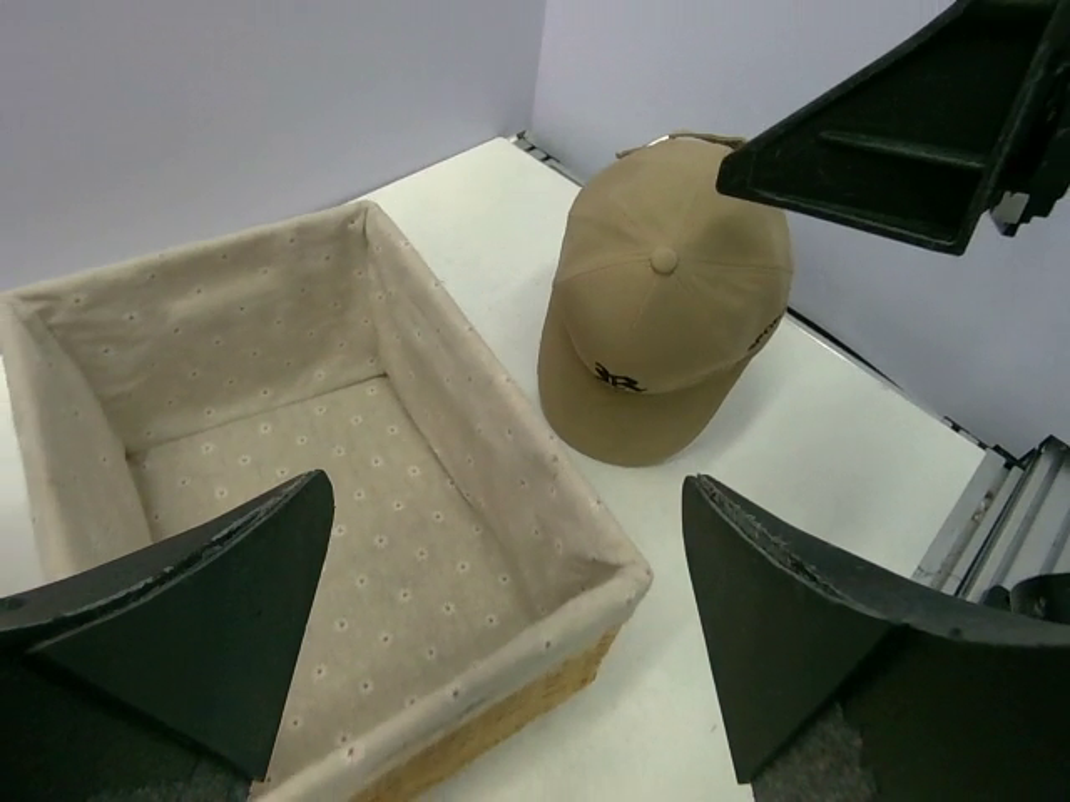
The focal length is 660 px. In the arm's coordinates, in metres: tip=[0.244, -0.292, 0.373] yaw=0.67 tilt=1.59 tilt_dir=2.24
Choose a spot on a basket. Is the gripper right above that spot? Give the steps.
Basket: pixel (188, 376)
Spot straight below the gripper: (468, 716)
Gap right in the image ≈ -0.234 m
Gap up in the image ≈ 0.260 m
Image right, in the arm's axes = (cos(yaw), sin(yaw)) = (cos(0.67), sin(0.67)) = (0.784, 0.621)
Image up, in the arm's axes = (-sin(yaw), cos(yaw)) = (-0.621, 0.784)
Move = gap right × image right + gap up × image up = -0.234 × (0.784, 0.621) + 0.260 × (-0.621, 0.784) = (-0.345, 0.059) m
Target = tip + move = (0.244, -0.292) + (-0.345, 0.059) = (-0.101, -0.233) m
Distance to move = √((-0.345)² + 0.059²) = 0.350 m
Lined up (within 0.02 m)? 0.350 ≥ 0.02, so no
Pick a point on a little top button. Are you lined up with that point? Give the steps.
Little top button: pixel (662, 259)
Spot straight below the gripper: (468, 716)
Gap right in the image ≈ 0.102 m
Gap up in the image ≈ 0.262 m
Image right, in the arm's axes = (cos(yaw), sin(yaw)) = (cos(0.67), sin(0.67)) = (0.784, 0.621)
Image up, in the arm's axes = (-sin(yaw), cos(yaw)) = (-0.621, 0.784)
Move = gap right × image right + gap up × image up = 0.102 × (0.784, 0.621) + 0.262 × (-0.621, 0.784) = (-0.083, 0.269) m
Target = tip + move = (0.244, -0.292) + (-0.083, 0.269) = (0.161, -0.023) m
Distance to move = √((-0.083)² + 0.269²) = 0.282 m
Lined up (within 0.02 m)? 0.282 ≥ 0.02, so no
